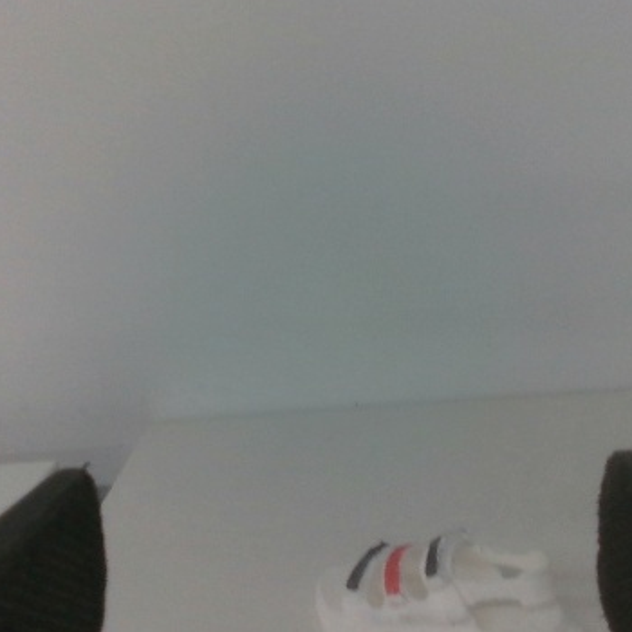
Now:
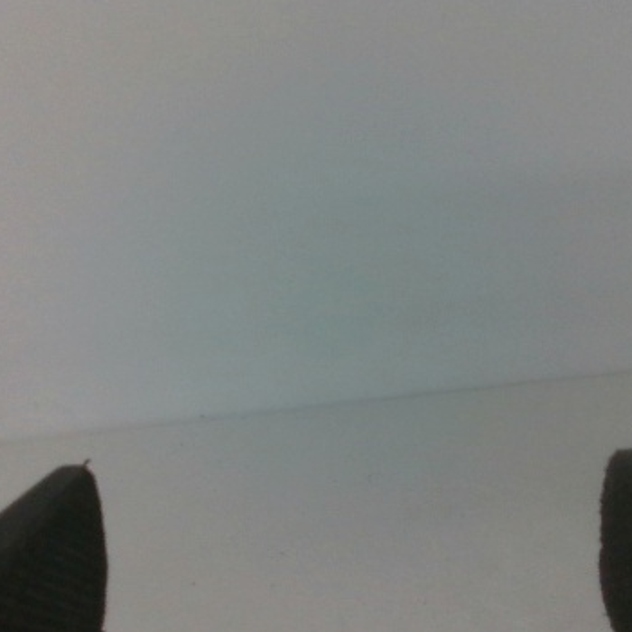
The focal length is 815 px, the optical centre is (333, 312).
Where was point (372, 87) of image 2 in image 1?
[548, 60]
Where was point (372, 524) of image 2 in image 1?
[534, 512]
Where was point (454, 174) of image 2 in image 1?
out of view
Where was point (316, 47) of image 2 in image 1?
[491, 20]
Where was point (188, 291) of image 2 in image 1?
[349, 268]
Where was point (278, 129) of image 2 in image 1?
[447, 105]
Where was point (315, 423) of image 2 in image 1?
[471, 406]
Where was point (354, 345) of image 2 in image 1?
[515, 328]
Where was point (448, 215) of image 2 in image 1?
[624, 195]
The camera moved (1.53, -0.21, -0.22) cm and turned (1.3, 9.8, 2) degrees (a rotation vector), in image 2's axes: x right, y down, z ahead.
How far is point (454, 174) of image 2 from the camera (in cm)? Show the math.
In image 1: out of view, so can't triangulate
Estimated depth ≈ 60.4 cm
